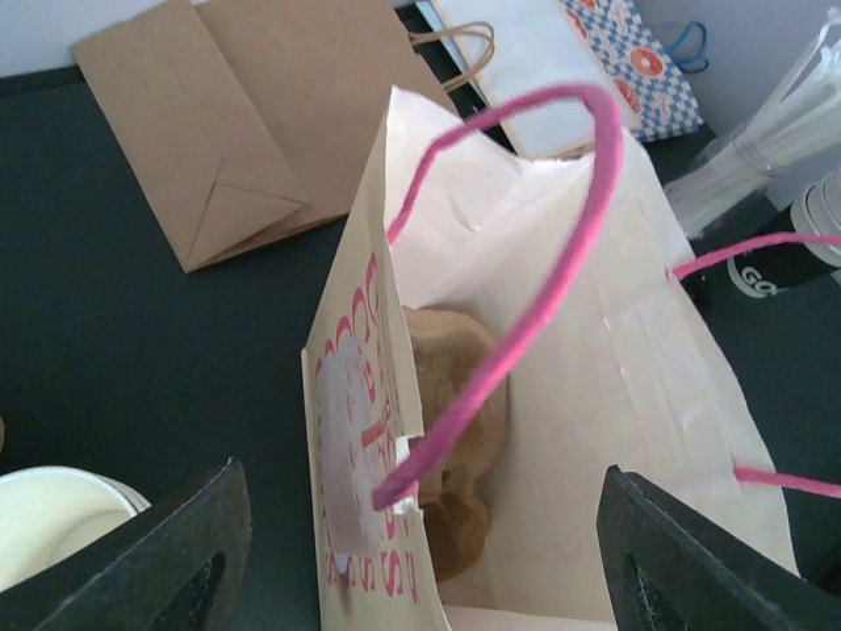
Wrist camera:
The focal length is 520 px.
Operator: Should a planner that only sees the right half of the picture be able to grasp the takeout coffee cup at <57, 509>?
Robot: no
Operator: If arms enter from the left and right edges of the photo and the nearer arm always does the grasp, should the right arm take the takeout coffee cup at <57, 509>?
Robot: no
